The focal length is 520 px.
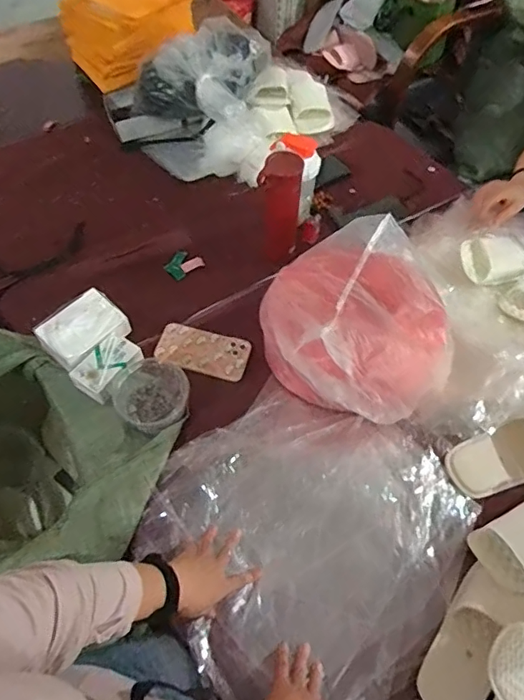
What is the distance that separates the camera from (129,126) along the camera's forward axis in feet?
3.88

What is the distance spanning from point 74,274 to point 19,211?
189 millimetres

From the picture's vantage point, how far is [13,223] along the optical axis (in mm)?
1010

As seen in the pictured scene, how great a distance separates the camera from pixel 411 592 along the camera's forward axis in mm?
689

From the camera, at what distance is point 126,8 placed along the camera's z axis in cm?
117.4

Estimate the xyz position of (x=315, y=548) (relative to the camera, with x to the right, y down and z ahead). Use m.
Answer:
(0.074, 0.274, 0.710)

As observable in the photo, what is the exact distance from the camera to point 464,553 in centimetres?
72.1

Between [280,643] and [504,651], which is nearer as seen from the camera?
[504,651]

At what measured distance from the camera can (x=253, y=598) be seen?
69.4cm

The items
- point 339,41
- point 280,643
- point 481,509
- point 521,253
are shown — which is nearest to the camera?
point 280,643

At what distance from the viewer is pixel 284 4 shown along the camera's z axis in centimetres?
182.9

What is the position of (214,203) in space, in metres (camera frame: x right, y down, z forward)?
(-0.101, -0.309, 1.095)

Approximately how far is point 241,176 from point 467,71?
4.192 ft

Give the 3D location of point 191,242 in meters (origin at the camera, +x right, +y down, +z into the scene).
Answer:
(-0.140, -0.213, 1.024)

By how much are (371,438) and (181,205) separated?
0.64 meters

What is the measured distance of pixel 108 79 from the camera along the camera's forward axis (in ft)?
4.16

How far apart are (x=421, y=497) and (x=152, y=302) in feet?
1.86

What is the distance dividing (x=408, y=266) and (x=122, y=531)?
23.16 inches

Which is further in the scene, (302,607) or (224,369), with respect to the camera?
(224,369)

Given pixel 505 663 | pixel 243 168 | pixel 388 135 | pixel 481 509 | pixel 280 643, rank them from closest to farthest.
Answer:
pixel 505 663
pixel 280 643
pixel 481 509
pixel 243 168
pixel 388 135

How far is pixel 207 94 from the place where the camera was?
1.12m

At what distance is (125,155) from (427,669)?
3.697 ft

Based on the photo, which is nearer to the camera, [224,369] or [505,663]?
[505,663]
